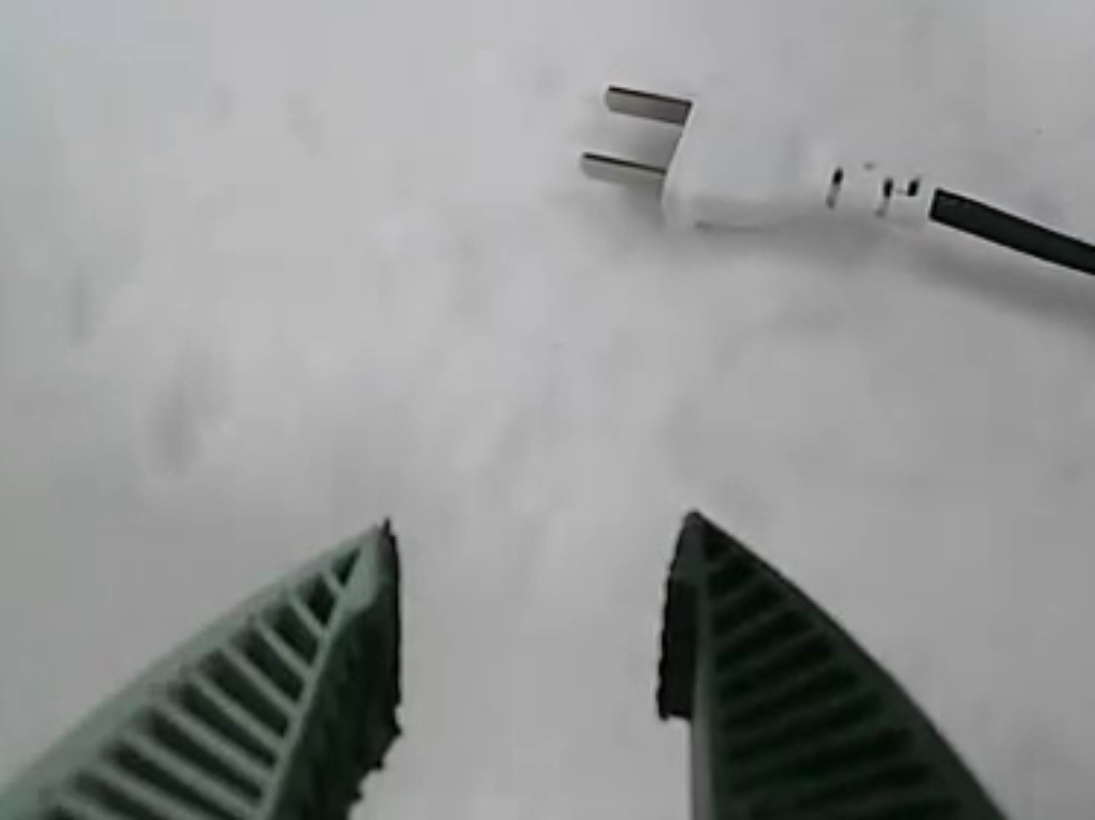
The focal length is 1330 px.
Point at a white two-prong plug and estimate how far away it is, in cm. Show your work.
Pixel: (736, 171)
Opposite edges: (742, 226), (774, 129)
Apparent size = √((774 - 742)² + (226 - 129)²) = 102 px
Actual size ≈ 1.4 cm
Distance from the camera = focal length · actual size / apparent size = 1330 · 1.4 / 102 = 18.3 cm
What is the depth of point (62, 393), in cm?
18.7
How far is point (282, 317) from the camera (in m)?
0.188
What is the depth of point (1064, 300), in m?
0.179
